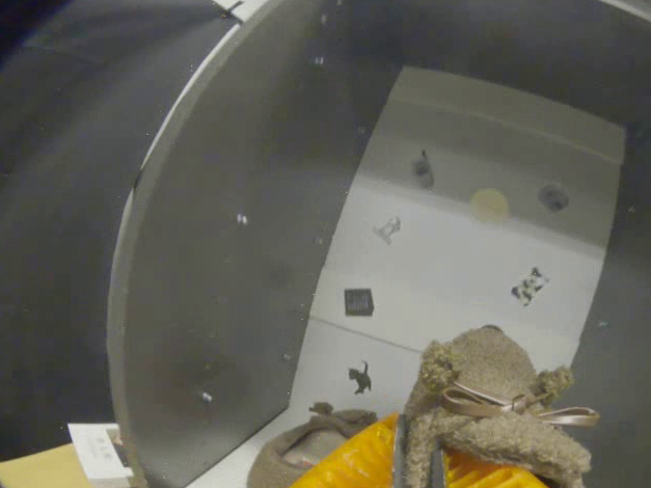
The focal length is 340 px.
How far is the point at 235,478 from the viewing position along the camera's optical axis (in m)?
0.257

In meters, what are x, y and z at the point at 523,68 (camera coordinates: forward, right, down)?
(0.326, 0.224, -0.274)

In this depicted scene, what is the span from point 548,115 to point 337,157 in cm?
31.1

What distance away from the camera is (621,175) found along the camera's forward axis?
0.326 m

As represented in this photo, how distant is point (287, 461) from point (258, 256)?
0.649 ft

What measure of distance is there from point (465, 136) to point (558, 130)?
13.8 centimetres

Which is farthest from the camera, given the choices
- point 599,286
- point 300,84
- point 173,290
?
point 599,286

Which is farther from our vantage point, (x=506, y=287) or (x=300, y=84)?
(x=506, y=287)

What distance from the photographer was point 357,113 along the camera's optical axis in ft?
1.234

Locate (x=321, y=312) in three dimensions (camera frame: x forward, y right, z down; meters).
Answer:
(0.434, -0.007, 0.100)

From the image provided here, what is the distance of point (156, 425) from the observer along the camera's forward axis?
190 millimetres

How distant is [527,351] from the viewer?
0.339m

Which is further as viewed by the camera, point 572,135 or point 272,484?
point 572,135

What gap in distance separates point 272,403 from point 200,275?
261 mm

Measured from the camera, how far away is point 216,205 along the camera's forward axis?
21.8 cm

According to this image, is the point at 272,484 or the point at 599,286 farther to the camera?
the point at 599,286

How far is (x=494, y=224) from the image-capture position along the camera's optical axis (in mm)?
383

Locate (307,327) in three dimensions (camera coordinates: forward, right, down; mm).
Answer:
(438, -26, 124)

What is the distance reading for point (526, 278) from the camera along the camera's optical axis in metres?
0.358

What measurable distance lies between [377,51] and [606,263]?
0.411 m

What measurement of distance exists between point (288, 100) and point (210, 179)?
3.89 inches

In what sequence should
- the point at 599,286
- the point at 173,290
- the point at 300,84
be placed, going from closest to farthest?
the point at 173,290 < the point at 300,84 < the point at 599,286

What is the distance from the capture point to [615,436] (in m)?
0.153
